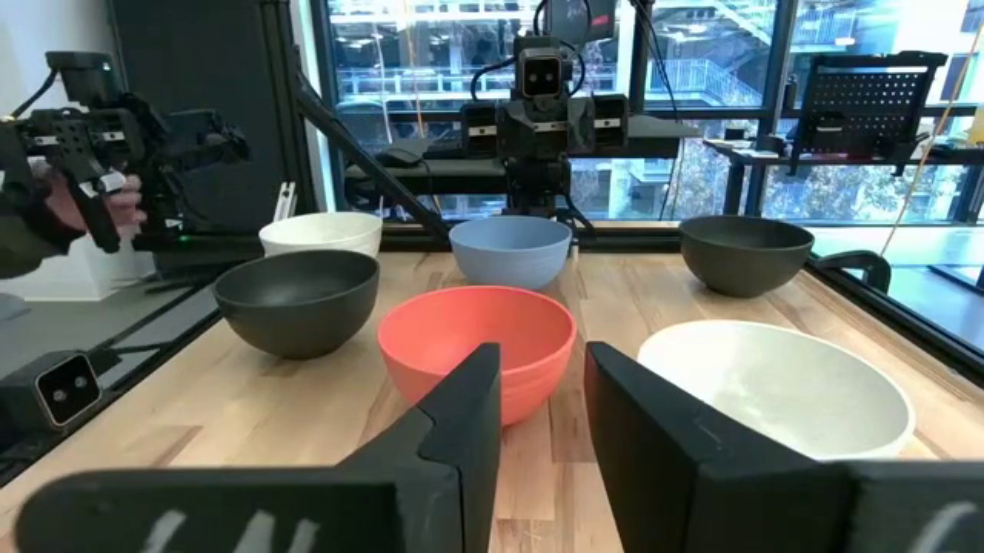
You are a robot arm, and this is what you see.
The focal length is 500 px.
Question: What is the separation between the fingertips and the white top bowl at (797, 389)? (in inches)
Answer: 12.8 in

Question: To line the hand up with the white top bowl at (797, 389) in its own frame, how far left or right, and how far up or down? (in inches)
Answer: right by 7.9 in and down by 5.7 in

